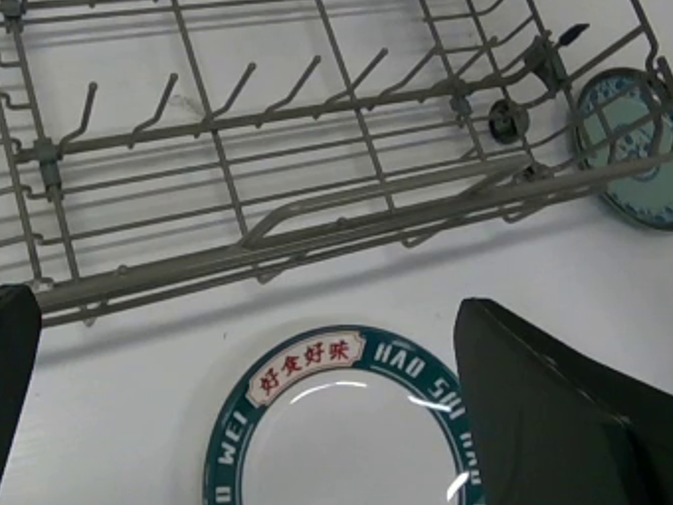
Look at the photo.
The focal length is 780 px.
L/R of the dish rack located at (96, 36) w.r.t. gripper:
Left.
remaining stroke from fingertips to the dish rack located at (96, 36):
346 mm.
